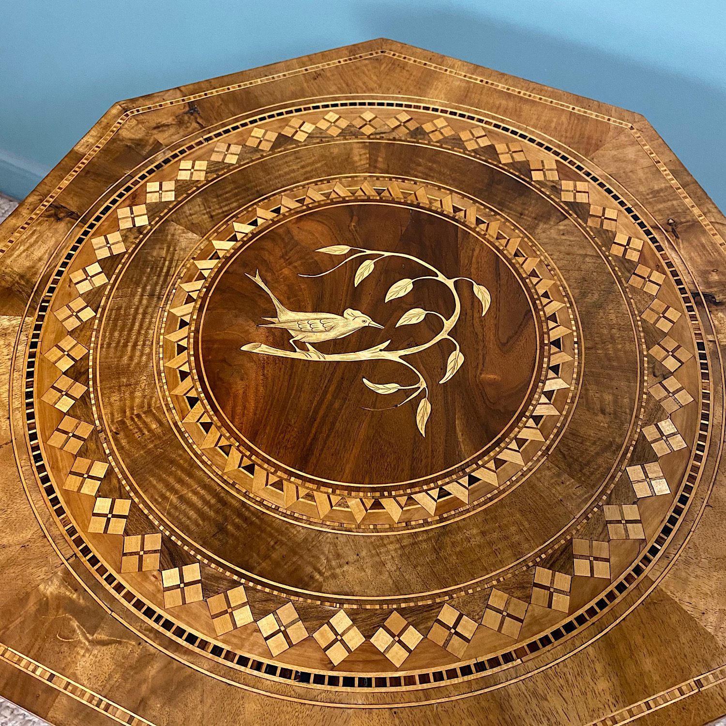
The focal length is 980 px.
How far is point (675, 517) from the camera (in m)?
0.510
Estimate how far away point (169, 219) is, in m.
0.615
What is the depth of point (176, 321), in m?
0.574
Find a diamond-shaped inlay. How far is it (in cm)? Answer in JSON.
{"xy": [282, 628], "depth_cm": 48.6}
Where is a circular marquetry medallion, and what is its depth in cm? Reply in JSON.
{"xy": [367, 399], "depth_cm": 55.1}
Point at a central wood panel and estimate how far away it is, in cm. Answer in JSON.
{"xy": [337, 386], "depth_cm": 55.5}
